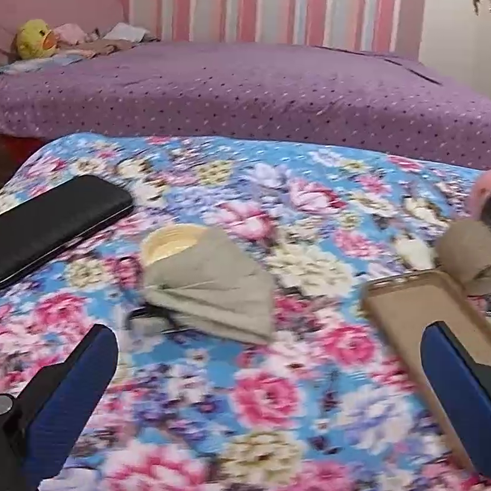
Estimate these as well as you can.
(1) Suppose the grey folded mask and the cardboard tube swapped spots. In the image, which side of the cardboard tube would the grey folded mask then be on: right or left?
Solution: right
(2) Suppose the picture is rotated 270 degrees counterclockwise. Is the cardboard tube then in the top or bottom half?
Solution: bottom
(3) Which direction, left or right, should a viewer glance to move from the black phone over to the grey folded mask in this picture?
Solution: right
